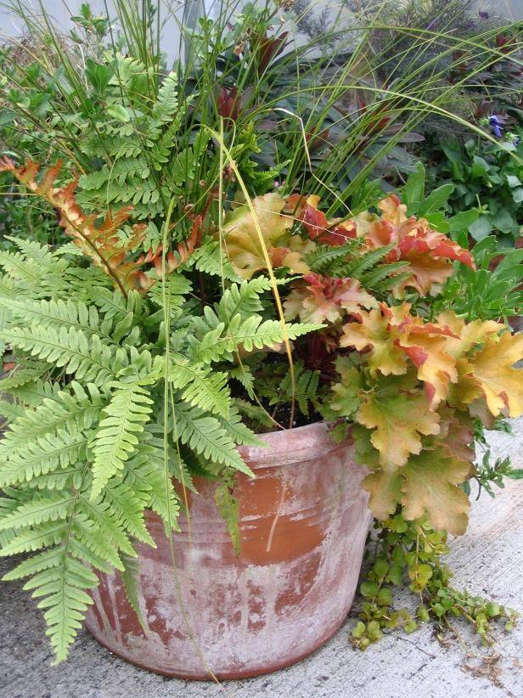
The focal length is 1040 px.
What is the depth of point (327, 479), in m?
1.120
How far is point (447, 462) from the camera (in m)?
1.065
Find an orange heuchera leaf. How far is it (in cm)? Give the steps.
Position in the image: (414, 247)
Edge pixels: (379, 218), (448, 277)
Apparent size = √((448 - 379)² + (277 - 218)²) = 91 px
Physical size ≈ 10.0 cm
Distance = focal length · physical size / apparent size = 1040 · 10.0 / 91 = 114.3 cm
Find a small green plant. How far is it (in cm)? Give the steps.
Position in the image: (424, 583)
Edge pixels: (369, 563), (507, 631)
Apparent size = √((507 - 369)² + (631 - 563)²) = 154 px
Physical size ≈ 19.4 cm
Distance = focal length · physical size / apparent size = 1040 · 19.4 / 154 = 131.0 cm
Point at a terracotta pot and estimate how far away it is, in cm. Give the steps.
Position in the image: (257, 581)
Edge pixels: (135, 662), (362, 474)
Apparent size = √((362 - 135)² + (662 - 474)²) = 295 px
Physical size ≈ 32.7 cm
Distance = focal length · physical size / apparent size = 1040 · 32.7 / 295 = 115.3 cm
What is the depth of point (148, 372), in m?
1.029
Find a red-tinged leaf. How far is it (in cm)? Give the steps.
Position in the image: (326, 299)
Edge pixels: (283, 303), (374, 298)
Apparent size = √((374 - 283)² + (303 - 298)²) = 91 px
Physical size ≈ 9.5 cm
Distance = focal length · physical size / apparent size = 1040 · 9.5 / 91 = 108.6 cm
